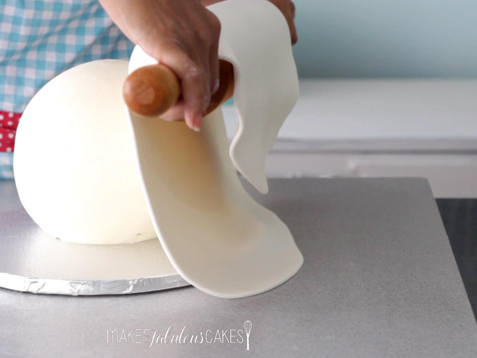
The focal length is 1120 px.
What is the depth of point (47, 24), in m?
1.711
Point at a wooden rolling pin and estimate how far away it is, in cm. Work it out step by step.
Location: (168, 89)
Opposite edges: (123, 92), (233, 83)
Size in pixels = √((233 - 123)² + (92 - 83)²) = 110 px
True size ≈ 10.8 cm
Depth = focal length × true size / size in pixels = 1120 × 10.8 / 110 = 110.0 cm
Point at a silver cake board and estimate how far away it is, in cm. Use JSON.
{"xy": [58, 261], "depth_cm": 133.5}
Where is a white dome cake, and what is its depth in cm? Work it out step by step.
Location: (82, 159)
Opposite edges: (70, 69), (94, 243)
Size in pixels = √((94 - 70)² + (243 - 69)²) = 176 px
True size ≈ 21.2 cm
Depth = focal length × true size / size in pixels = 1120 × 21.2 / 176 = 134.9 cm
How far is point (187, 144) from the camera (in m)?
1.349
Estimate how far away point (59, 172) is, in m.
1.334
